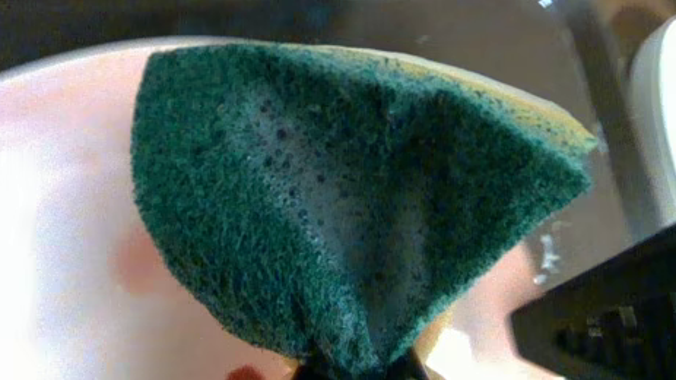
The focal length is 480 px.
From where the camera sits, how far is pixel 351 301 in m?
0.078

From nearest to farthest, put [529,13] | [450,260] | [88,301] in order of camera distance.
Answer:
[450,260]
[88,301]
[529,13]

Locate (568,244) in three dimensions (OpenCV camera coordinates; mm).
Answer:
(111, 26, 222)

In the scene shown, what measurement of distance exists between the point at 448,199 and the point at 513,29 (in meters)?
0.179

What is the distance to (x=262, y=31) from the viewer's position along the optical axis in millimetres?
147

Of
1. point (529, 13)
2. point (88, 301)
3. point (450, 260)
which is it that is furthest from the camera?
point (529, 13)

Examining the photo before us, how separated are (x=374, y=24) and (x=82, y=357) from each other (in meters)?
0.136

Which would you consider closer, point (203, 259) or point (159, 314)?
point (203, 259)

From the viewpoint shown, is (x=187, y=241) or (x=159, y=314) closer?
(x=187, y=241)

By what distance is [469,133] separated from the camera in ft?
0.256

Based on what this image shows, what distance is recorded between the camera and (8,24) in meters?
0.111

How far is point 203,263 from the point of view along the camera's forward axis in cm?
7.9

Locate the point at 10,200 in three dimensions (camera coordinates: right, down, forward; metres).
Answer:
(-0.070, 0.002, 0.105)

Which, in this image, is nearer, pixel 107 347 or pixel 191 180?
pixel 191 180

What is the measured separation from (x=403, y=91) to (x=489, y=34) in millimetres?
157

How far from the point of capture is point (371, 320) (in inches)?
3.07

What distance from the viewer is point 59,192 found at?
0.110 meters

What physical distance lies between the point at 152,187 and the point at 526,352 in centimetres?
12.9

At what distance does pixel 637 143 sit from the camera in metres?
0.266

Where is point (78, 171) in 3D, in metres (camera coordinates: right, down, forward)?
(-0.060, -0.004, 0.112)

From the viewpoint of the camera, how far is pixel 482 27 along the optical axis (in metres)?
0.210

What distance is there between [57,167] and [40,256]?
20 millimetres
